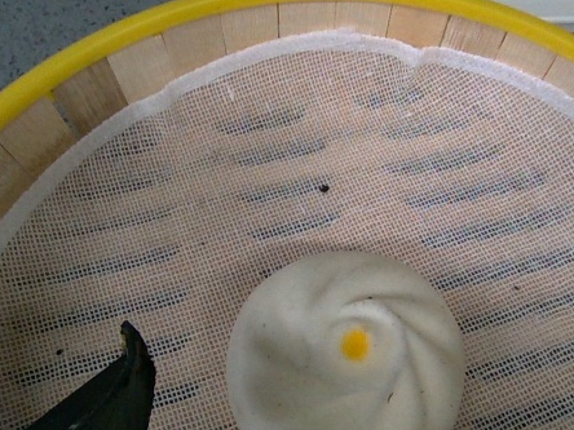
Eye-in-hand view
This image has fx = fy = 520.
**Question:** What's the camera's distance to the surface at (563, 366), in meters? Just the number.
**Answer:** 0.134

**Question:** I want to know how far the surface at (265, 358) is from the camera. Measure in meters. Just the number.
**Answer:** 0.108

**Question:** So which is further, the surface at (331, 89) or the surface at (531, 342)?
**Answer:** surface at (331, 89)

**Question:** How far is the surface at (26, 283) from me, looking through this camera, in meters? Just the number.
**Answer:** 0.143

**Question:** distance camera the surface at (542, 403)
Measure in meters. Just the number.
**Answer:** 0.129

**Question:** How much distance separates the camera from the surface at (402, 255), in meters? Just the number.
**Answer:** 0.152

